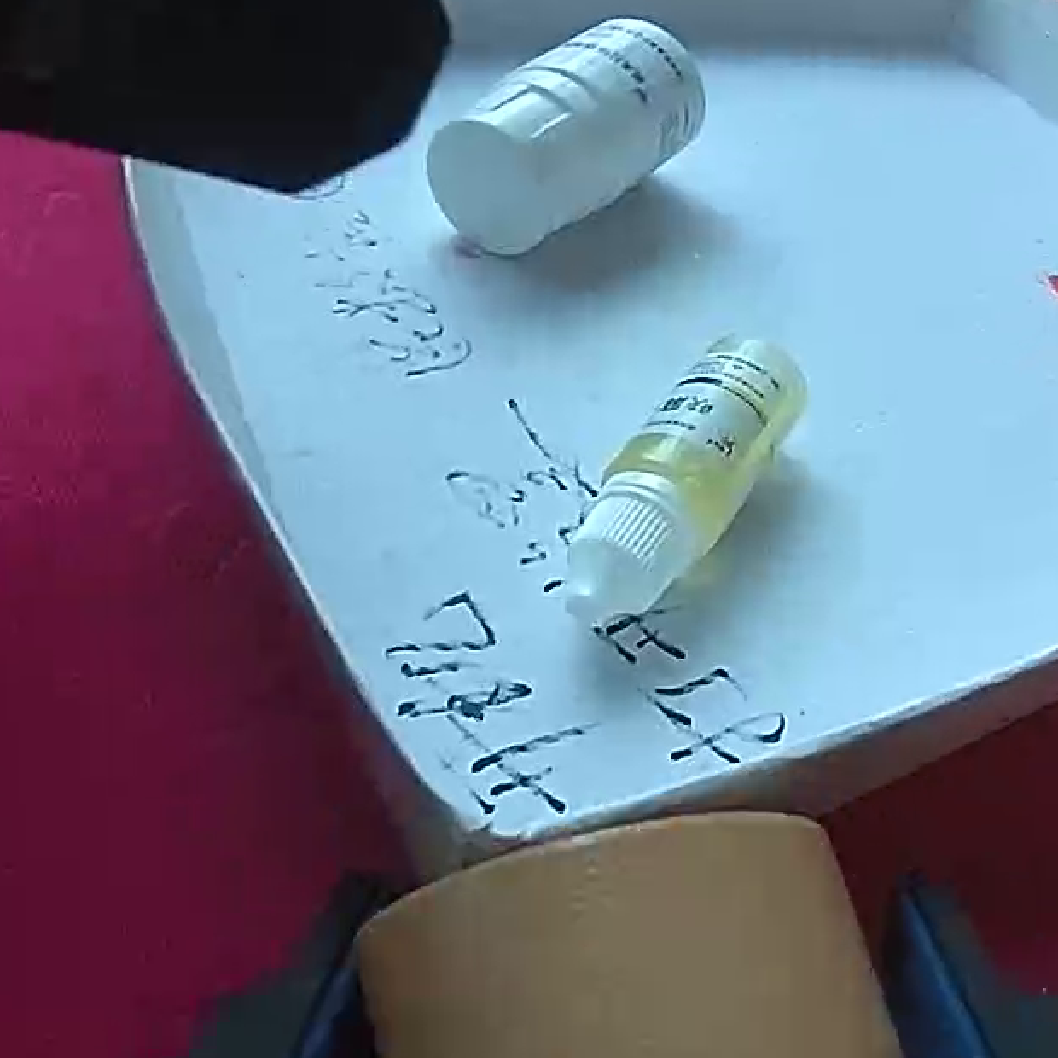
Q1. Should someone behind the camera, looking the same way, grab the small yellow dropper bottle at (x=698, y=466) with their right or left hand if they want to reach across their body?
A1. left

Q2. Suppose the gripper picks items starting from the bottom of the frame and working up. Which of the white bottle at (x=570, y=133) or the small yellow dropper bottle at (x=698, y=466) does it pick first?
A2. the small yellow dropper bottle

